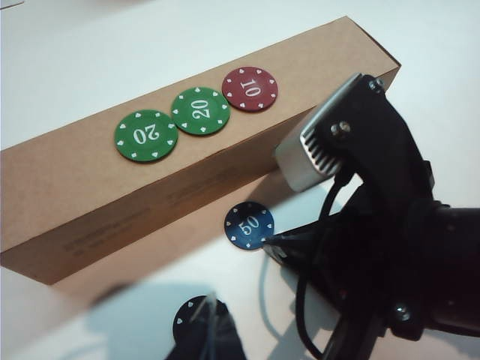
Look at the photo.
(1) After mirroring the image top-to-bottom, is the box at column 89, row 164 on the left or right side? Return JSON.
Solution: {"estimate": "left"}
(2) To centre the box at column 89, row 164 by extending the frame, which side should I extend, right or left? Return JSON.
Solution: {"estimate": "left"}
